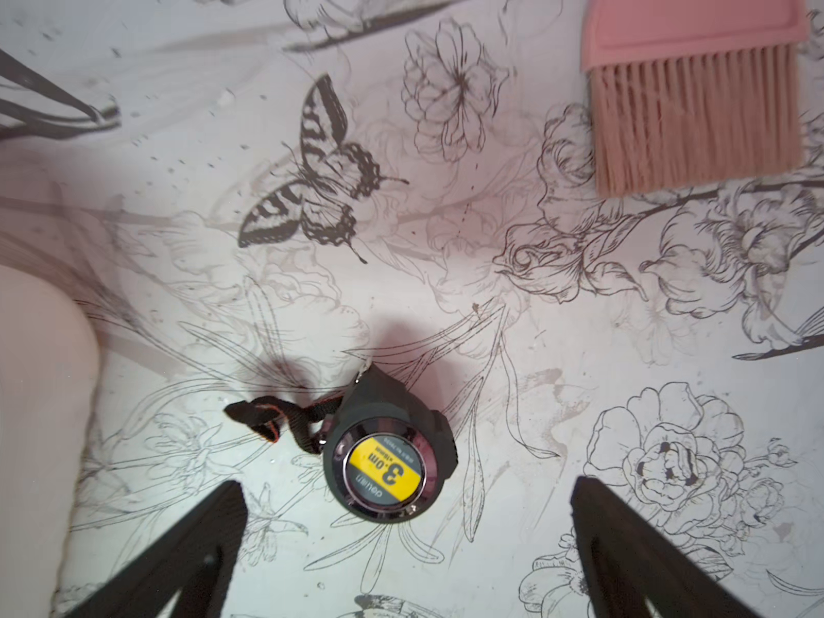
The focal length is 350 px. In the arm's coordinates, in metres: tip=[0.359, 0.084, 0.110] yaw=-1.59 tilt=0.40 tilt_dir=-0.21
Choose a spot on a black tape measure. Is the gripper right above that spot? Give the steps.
Black tape measure: at (387, 461)
Spot straight below the gripper: (400, 410)
Gap right in the picture ≈ -0.007 m
Gap up in the picture ≈ -0.023 m
Picture right, in the arm's axes = (cos(yaw), sin(yaw)) = (cos(-1.59), sin(-1.59)) = (-0.019, -1.000)
Picture up, in the arm's axes = (-sin(yaw), cos(yaw)) = (1.000, -0.019)
Move = gap right × picture right + gap up × picture up = -0.007 × (-0.019, -1.000) + (-0.023) × (1.000, -0.019) = (-0.023, 0.007) m
Goal = tip + move = (0.359, 0.084) + (-0.023, 0.007) = (0.336, 0.091) m
Distance to move = √((-0.023)² + 0.007²) = 0.024 m
Lined up (within 0.02 m)? 0.024 ≥ 0.02, so no
